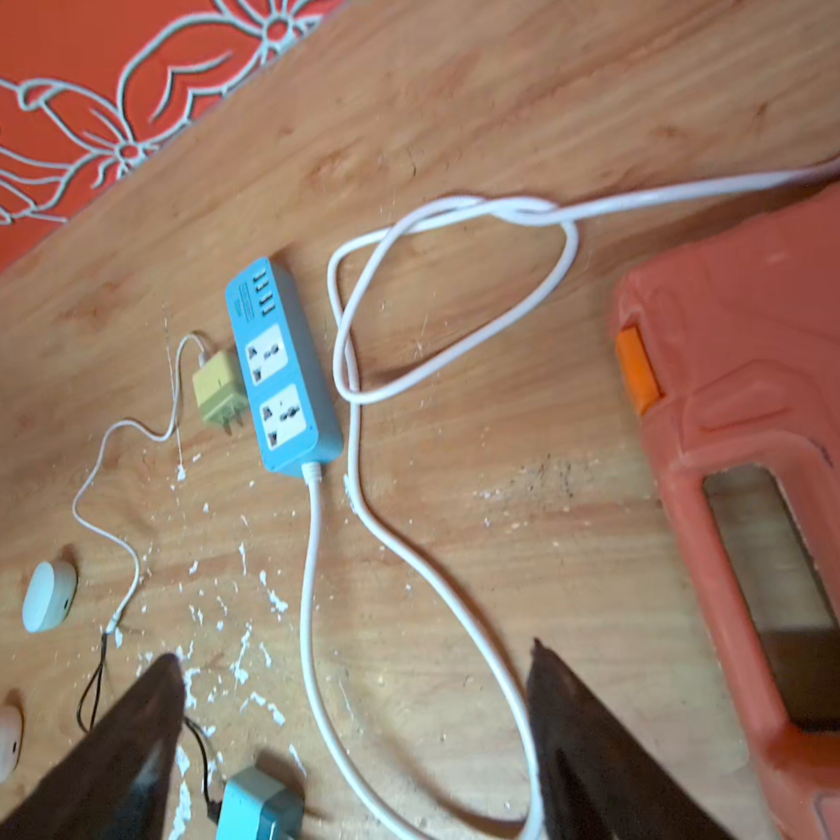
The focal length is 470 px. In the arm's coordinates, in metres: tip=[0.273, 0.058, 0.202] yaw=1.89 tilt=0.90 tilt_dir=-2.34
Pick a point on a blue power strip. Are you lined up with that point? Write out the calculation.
Blue power strip: at (282, 368)
Where the gripper would land, going straight down: (537, 613)
Offset right in the picture ~ -0.153 m
Offset up in the picture ~ 0.148 m
Picture right, in the arm's axes = (cos(yaw), sin(yaw)) = (cos(1.89), sin(1.89)) = (-0.314, 0.949)
Picture up, in the arm's axes = (-sin(yaw), cos(yaw)) = (-0.949, -0.314)
Move = offset right * picture right + offset up * picture up = -0.153 * (-0.314, 0.949) + 0.148 * (-0.949, -0.314) = (-0.092, -0.192) m
New position = tip + move = (0.273, 0.058) + (-0.092, -0.192) = (0.181, -0.134) m
Length of the move = sqrt((-0.092)**2 + (-0.192)**2) = 0.213 m
Lined up (within 0.02 m)? 0.213 >= 0.02, so no
